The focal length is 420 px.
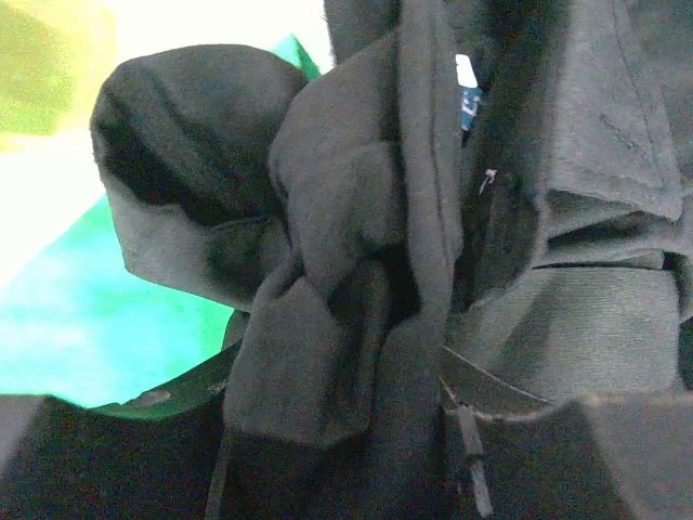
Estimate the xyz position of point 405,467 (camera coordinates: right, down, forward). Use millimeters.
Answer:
(10, 35, 73)

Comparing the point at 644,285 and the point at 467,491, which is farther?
the point at 644,285

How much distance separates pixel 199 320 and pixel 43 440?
177mm

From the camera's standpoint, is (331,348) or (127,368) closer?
(331,348)

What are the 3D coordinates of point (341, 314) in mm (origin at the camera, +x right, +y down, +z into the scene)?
(-2, 10, 87)

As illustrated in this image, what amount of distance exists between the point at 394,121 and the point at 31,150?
0.662 feet

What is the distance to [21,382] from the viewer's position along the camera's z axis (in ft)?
0.741

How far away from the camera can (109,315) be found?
21.2cm

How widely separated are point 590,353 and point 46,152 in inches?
10.20

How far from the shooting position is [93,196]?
0.217 metres

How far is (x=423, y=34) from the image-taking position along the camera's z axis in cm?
8.2

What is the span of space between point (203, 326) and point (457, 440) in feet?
0.545

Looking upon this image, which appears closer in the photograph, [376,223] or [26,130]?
[376,223]

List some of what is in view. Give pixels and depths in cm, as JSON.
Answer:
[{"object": "green cloth", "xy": [99, 314], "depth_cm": 21.2}, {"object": "black shirt", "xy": [357, 217], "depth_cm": 8.6}]

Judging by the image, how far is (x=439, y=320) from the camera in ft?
0.266

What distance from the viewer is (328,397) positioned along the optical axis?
8.0 centimetres

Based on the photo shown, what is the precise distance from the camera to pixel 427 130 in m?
0.081

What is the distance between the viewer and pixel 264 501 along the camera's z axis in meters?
0.078
